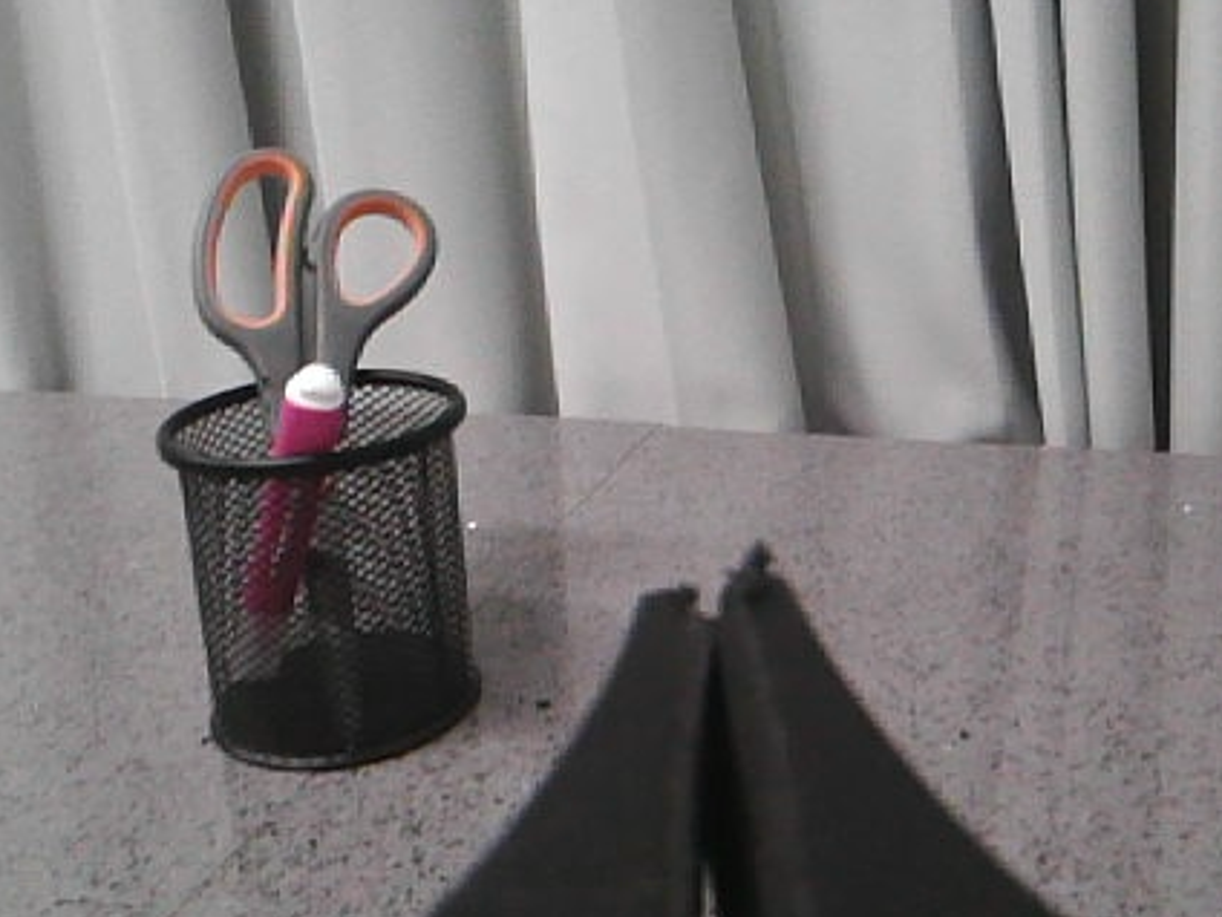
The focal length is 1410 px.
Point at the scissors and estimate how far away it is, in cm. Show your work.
Position in the image: (315, 321)
Edge pixels: (205, 208), (371, 333)
Span in pixels = √((371 − 205)² + (333 − 208)²) = 208 px
Physical span ≈ 7.2 cm
Distance = focal length × physical span ÷ span in pixels = 1410 × 7.2 ÷ 208 = 48.8 cm
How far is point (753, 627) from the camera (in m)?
0.102
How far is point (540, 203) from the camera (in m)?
0.715
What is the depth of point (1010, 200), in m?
0.682
